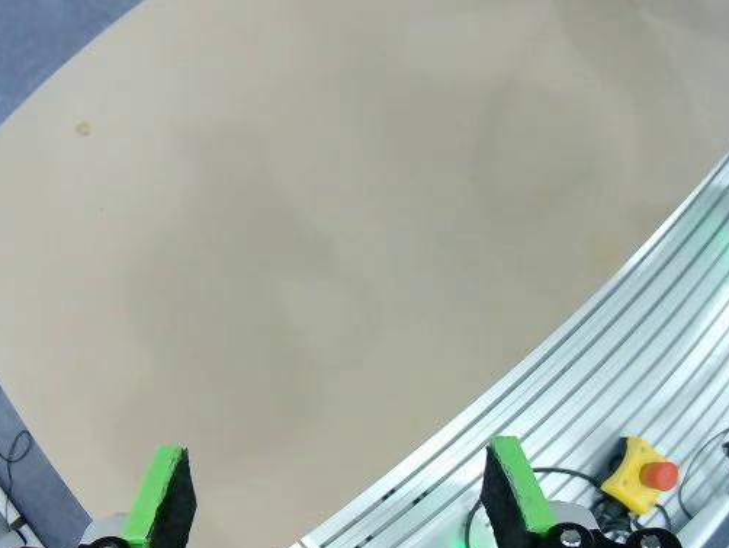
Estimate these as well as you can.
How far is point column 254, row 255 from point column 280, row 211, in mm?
~51 mm

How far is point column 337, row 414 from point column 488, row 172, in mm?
~288 mm

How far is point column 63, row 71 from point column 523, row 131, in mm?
~542 mm

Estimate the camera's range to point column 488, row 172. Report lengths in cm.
~52.9 cm

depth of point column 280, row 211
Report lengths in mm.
~518 mm

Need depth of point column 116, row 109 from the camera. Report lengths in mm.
~530 mm

